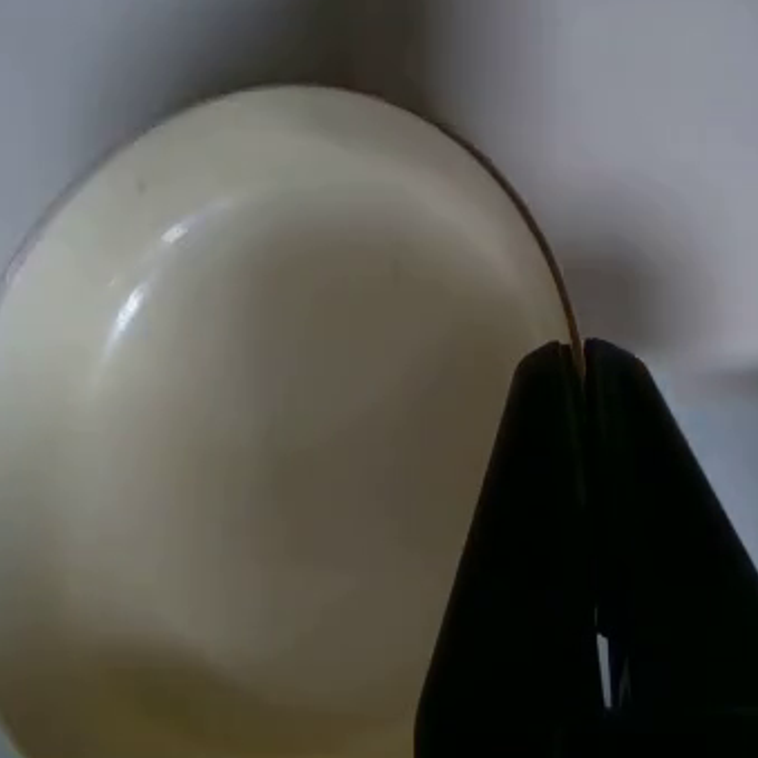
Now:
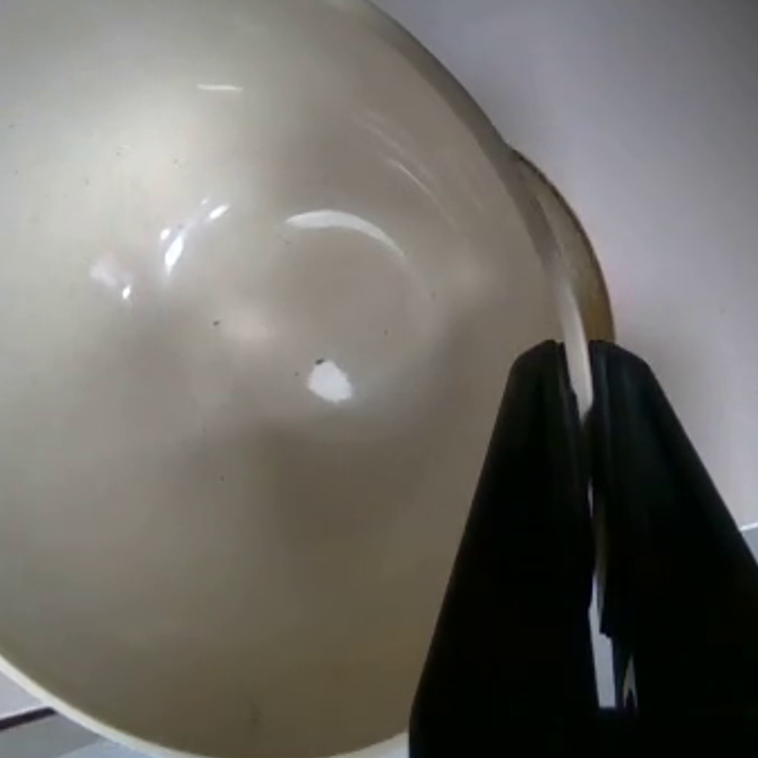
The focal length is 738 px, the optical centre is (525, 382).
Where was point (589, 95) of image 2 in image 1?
out of view
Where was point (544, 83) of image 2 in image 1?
out of view
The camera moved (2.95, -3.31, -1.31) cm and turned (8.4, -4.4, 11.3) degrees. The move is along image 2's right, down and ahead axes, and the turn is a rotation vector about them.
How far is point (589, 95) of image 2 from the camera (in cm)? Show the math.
In image 1: out of view, so can't triangulate
Depth by eye ≈ 20.5 cm
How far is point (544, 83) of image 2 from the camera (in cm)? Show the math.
In image 1: out of view, so can't triangulate
Depth by eye ≈ 20.9 cm
